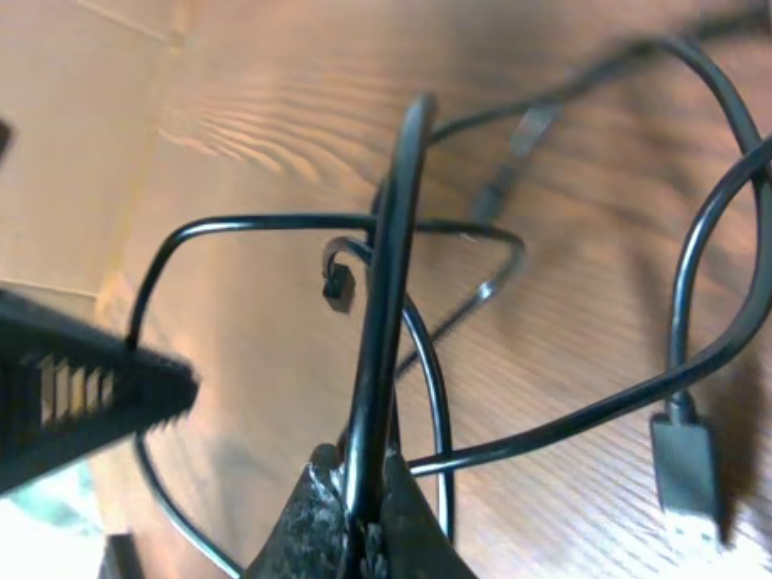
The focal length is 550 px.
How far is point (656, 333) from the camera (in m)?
0.17
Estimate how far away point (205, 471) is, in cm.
42.7
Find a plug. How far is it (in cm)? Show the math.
Position in the image: (683, 449)
Edge pixels: (680, 417), (695, 556)
Size in pixels = √((695 − 680)² + (556 − 417)²) = 140 px
Actual size ≈ 3.9 cm
Distance from the camera = focal length × actual size ÷ size in pixels = 550 × 3.9 ÷ 140 = 15.3 cm
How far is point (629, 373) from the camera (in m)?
0.18
